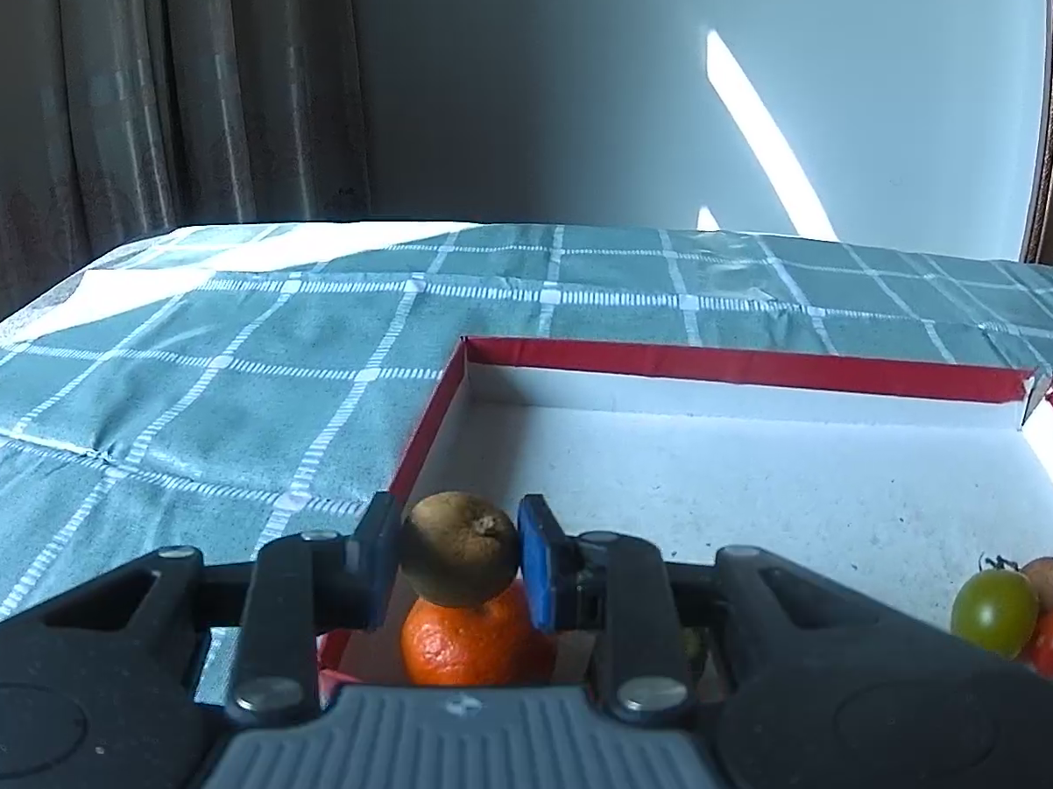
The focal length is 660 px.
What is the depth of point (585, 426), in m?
0.29
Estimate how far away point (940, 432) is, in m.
0.26
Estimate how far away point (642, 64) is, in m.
0.98
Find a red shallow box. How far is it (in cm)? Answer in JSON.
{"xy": [882, 475], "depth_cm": 24.5}
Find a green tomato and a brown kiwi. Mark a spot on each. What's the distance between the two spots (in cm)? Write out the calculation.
Green tomato: pixel (994, 610), depth ≈ 14.5 cm
Brown kiwi: pixel (459, 546), depth ≈ 13.6 cm
Gap across the image ≈ 17.7 cm
Depth gap = 14.5 − 13.6 = 0.9 cm
Straight-line distance = √(gap across the image² + depth gap²) = √(17.7² + 0.9²) = 17.7 cm
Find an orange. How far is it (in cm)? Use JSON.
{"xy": [483, 645], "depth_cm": 15.9}
